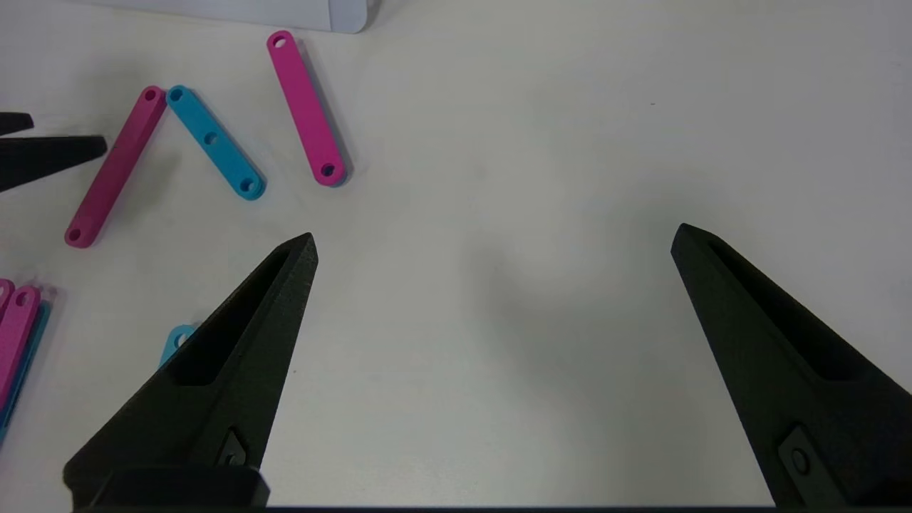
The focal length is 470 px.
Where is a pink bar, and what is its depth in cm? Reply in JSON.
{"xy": [147, 111], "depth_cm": 33.4}
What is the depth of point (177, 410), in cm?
7.3
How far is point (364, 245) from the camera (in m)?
0.285
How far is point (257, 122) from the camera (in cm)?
32.4
